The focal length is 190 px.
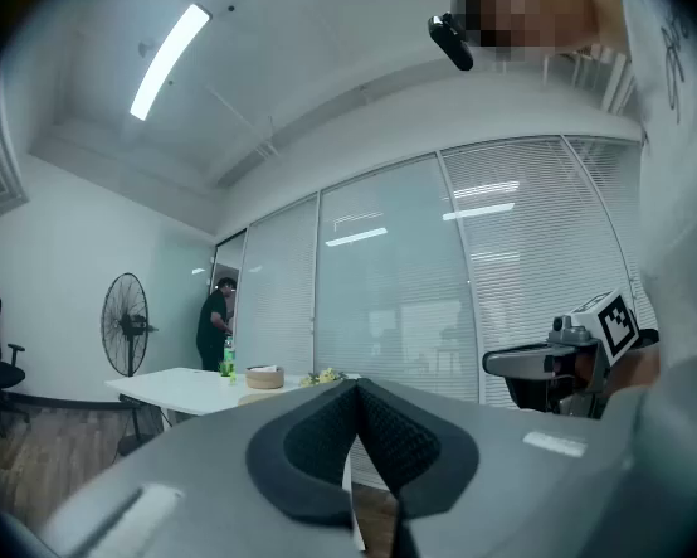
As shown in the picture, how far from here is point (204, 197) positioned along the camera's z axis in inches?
102.01

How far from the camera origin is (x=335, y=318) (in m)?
1.339

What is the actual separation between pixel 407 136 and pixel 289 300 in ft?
5.924

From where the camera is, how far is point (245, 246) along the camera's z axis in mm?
2190

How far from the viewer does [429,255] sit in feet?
3.713

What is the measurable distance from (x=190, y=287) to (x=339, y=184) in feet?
7.827

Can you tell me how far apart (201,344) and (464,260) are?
10.053ft

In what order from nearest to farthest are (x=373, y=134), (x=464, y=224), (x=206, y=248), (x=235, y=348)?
(x=464, y=224)
(x=373, y=134)
(x=235, y=348)
(x=206, y=248)

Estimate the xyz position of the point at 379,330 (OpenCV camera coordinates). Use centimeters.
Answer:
(19.5, 32.9, 116.7)

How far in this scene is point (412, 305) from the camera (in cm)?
110.9

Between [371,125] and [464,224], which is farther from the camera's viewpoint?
[371,125]

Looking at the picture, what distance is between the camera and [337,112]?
1.985m

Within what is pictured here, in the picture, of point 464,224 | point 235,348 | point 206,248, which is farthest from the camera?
point 206,248

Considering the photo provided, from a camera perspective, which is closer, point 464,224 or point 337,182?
point 464,224

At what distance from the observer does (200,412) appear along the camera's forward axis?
0.459 meters

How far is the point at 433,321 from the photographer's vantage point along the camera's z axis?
1.026 m

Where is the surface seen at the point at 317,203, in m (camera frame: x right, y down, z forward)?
(-0.292, -0.709, 1.714)

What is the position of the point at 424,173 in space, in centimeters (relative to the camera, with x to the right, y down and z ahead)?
(57.5, -82.1, 129.4)

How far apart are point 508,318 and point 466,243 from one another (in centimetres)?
50.2

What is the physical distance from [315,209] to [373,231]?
2.289ft

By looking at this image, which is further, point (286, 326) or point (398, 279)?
point (286, 326)

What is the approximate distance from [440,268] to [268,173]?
2580mm

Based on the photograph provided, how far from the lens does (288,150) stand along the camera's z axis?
2.330 m
